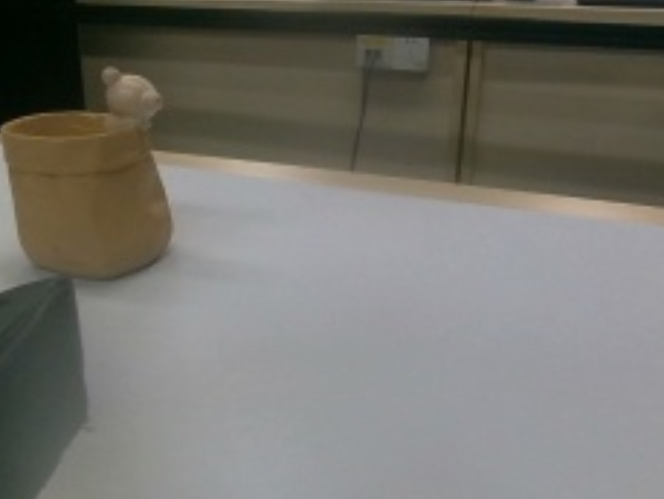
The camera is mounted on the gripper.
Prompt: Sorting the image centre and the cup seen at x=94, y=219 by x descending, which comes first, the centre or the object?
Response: The centre

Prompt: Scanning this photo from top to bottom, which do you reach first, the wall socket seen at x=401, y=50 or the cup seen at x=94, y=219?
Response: The wall socket

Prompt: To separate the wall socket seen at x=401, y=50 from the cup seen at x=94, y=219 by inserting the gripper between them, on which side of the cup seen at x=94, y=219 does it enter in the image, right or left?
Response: Right

